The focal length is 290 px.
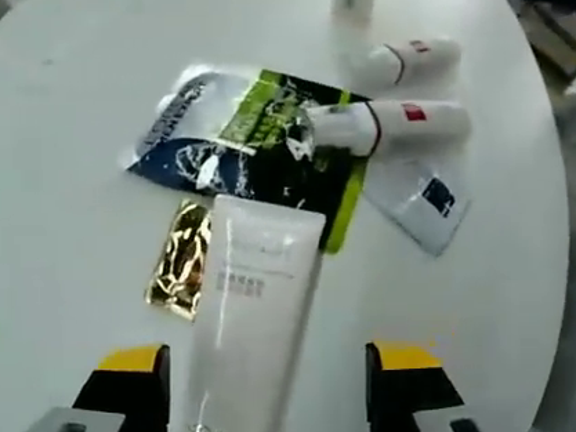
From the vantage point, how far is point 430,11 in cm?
26.4

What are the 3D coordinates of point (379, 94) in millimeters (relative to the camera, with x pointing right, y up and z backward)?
(72, 94, -206)

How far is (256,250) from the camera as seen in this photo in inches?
5.70

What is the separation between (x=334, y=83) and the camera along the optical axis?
0.21 meters

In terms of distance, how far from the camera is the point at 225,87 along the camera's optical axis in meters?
0.20

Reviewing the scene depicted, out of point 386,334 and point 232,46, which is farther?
point 232,46

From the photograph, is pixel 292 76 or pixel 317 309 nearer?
pixel 317 309

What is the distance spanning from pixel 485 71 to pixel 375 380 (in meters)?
0.32

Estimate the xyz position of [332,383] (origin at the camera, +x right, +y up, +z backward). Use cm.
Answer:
(2.6, -9.1, -14.1)

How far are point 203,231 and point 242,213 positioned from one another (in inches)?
1.05

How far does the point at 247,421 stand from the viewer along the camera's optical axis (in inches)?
4.35

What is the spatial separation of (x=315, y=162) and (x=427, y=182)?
7.7 cm

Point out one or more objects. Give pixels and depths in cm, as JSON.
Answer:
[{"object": "white table", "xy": [37, 159], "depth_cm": 18.1}]

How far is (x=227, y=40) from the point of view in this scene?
0.22 meters

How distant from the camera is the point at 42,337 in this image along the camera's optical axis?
0.447ft

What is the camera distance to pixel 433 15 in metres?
0.26

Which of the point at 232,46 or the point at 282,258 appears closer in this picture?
the point at 282,258

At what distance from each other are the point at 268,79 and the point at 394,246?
148mm
